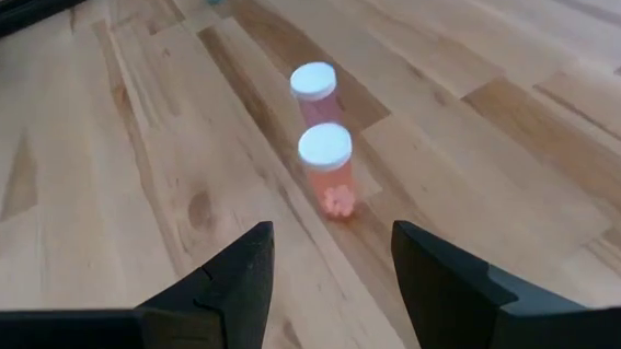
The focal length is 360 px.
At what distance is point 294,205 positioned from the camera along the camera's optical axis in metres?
0.233

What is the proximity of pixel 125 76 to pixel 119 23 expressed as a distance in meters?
0.123

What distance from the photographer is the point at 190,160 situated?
0.901ft

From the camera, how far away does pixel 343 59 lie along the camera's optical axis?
0.309 m

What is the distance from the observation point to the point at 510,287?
6.6 cm

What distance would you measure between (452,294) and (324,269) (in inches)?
5.39

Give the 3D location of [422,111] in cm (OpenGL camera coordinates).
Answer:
(8.1, 4.6, -25.8)

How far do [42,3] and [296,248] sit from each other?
1.742ft

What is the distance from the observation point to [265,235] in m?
0.093

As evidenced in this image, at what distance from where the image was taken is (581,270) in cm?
17.8

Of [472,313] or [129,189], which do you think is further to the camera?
[129,189]

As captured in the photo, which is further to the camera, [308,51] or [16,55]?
[16,55]

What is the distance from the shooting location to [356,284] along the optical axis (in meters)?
0.195

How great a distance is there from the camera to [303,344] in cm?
18.3

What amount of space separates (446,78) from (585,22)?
12.1 cm

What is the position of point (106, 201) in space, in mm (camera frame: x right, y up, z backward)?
(-155, -21, -266)

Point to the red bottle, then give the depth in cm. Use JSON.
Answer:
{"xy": [328, 169], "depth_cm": 17.3}

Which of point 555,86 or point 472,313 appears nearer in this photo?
point 472,313

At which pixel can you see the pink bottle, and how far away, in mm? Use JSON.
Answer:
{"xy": [314, 95], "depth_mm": 202}
